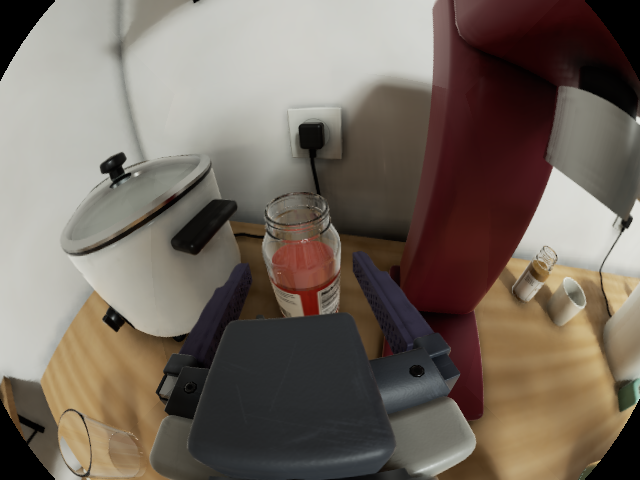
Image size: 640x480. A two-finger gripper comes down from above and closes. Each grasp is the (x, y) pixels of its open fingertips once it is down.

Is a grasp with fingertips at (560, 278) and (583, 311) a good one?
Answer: No

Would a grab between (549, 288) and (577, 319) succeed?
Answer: Yes

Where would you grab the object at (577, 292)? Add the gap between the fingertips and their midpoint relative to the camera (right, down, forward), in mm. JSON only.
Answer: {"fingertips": [[552, 284], [576, 321]], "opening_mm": 88, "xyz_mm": [422, 108, 182]}

